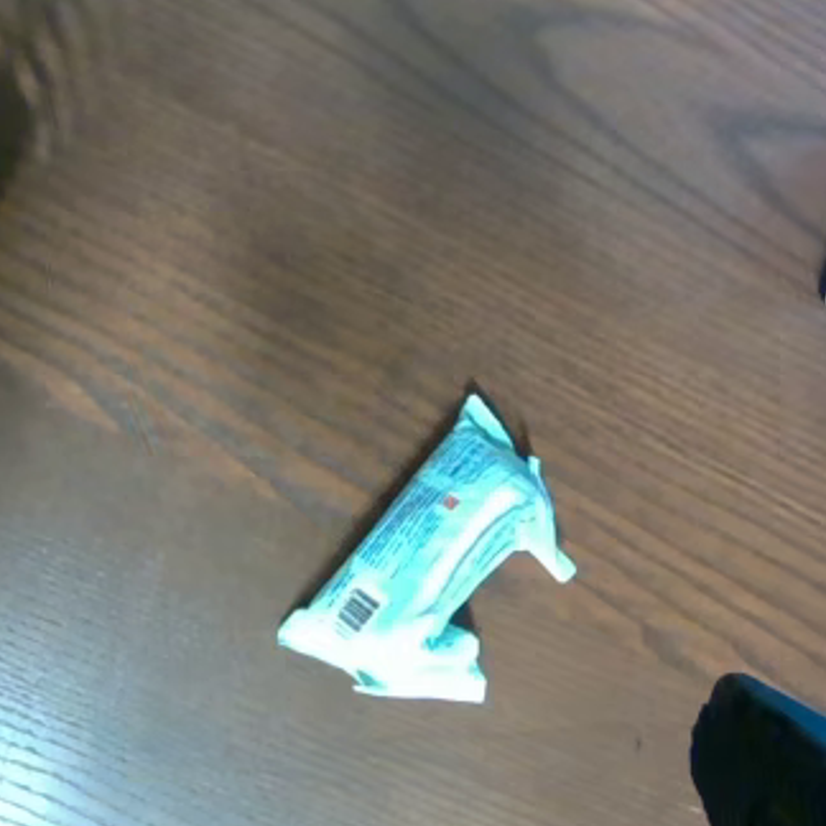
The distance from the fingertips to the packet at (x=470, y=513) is 0.229m.
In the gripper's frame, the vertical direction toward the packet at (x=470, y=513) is down.
